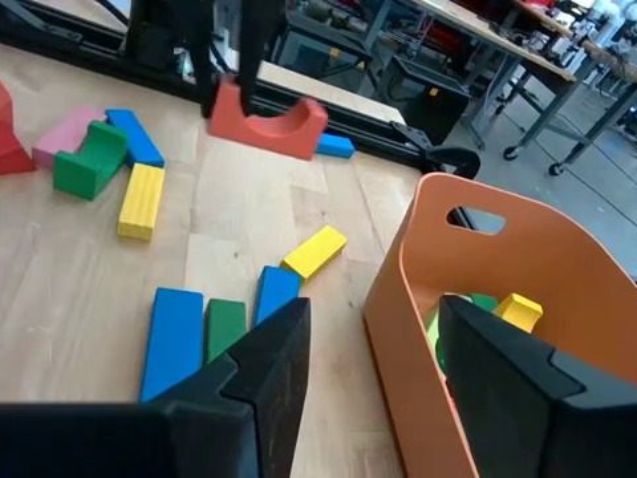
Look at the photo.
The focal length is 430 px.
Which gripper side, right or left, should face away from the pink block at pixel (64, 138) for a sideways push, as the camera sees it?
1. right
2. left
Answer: 1
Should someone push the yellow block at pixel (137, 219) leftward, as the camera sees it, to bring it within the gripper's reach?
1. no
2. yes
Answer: 1
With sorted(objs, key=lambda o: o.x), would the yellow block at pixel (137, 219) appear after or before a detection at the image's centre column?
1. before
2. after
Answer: 1
